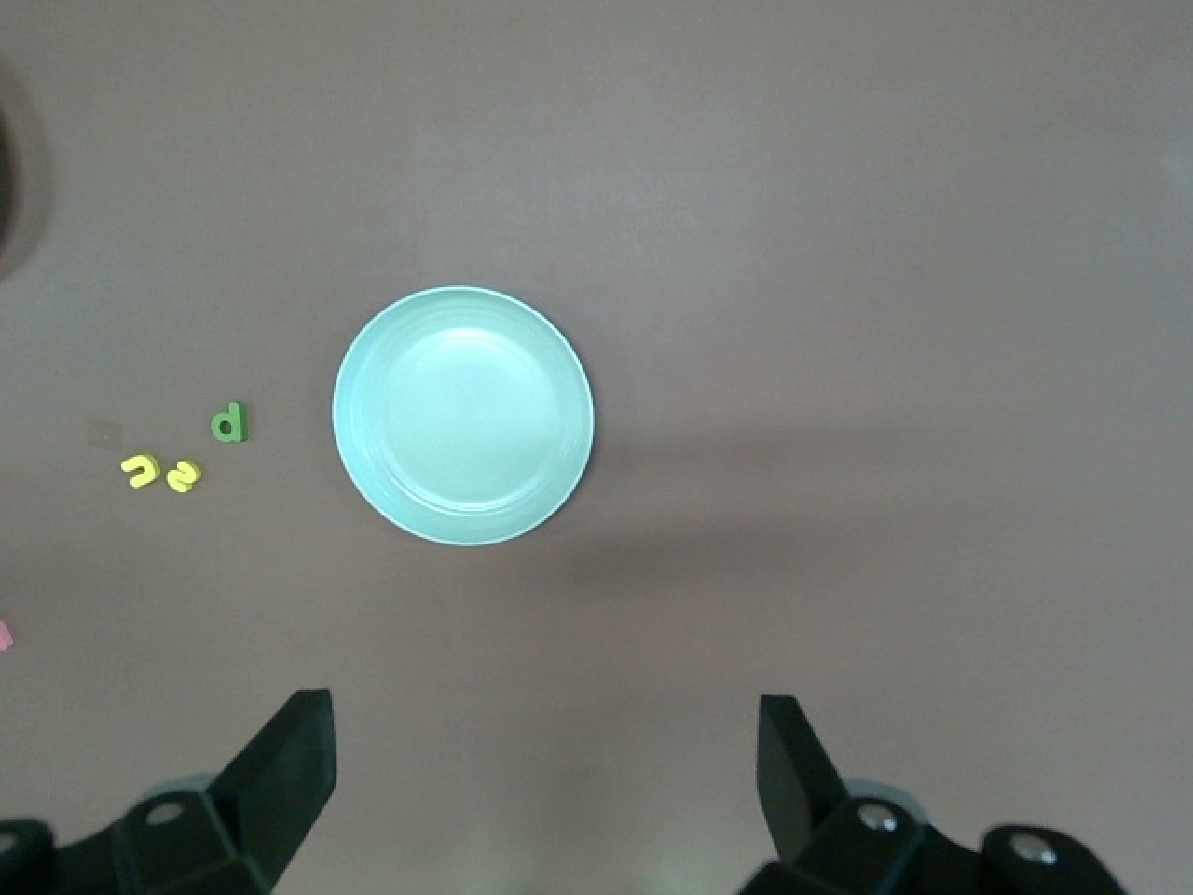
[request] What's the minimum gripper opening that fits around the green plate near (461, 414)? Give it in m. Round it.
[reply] about 0.20 meters
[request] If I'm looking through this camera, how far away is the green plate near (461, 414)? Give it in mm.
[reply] about 565 millimeters
